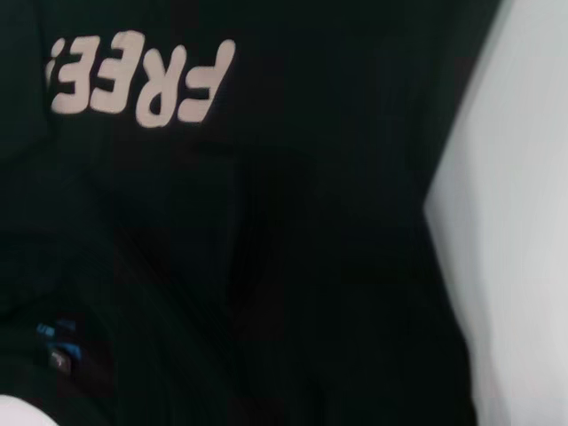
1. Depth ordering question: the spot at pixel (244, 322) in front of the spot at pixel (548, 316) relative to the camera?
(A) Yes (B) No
(B) No
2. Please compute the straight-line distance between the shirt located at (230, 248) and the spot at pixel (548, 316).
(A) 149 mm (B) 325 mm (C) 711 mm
(A) 149 mm
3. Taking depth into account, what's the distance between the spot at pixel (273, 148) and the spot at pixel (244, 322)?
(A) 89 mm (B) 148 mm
(A) 89 mm
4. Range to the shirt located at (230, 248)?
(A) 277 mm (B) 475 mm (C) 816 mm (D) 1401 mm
(A) 277 mm
